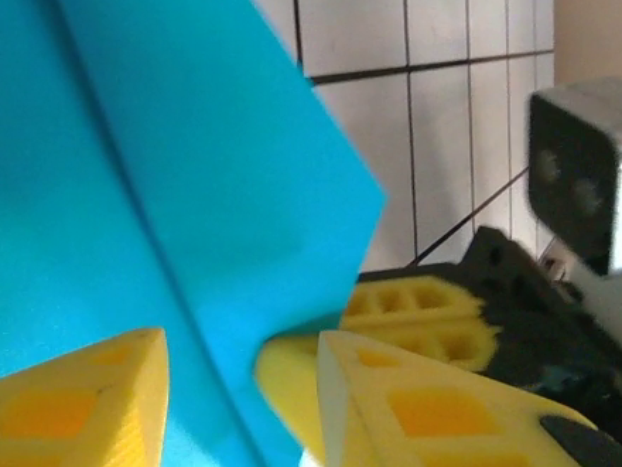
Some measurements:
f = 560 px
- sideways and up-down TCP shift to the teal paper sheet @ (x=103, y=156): left by 0.033 meters and up by 0.011 meters
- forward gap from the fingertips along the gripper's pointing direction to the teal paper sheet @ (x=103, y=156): 0.052 meters
